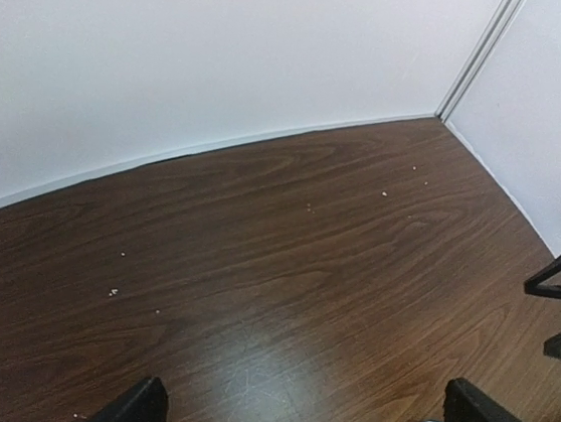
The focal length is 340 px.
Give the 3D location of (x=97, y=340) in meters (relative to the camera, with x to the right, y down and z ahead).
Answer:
(-0.194, 0.132, 0.301)

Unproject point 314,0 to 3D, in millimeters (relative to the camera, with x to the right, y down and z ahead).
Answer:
(43, -293, 408)

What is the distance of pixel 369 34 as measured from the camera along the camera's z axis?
49.4cm

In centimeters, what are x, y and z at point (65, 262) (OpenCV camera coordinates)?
(-25.5, 5.7, 34.4)

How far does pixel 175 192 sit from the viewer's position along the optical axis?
439 mm

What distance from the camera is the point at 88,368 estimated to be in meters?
0.28

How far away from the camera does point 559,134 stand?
527mm

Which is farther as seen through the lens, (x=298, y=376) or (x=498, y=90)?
(x=498, y=90)

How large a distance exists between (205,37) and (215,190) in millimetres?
204

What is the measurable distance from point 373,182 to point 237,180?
0.22 m

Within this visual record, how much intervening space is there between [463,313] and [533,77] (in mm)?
537

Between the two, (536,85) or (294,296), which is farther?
(536,85)

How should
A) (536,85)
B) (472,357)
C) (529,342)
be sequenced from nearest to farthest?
1. (472,357)
2. (529,342)
3. (536,85)

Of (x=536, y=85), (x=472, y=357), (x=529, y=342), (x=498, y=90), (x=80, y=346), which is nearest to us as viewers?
(x=80, y=346)

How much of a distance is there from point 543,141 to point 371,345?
59.1 cm

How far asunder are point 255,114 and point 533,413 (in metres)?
0.63

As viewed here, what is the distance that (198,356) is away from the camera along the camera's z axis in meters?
0.32

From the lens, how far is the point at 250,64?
1.480ft

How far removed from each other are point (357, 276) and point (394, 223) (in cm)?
12.2

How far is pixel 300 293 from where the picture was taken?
15.21 inches

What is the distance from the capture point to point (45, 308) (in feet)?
1.00

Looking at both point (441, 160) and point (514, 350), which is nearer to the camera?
point (514, 350)

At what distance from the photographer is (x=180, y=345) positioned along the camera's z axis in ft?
1.05
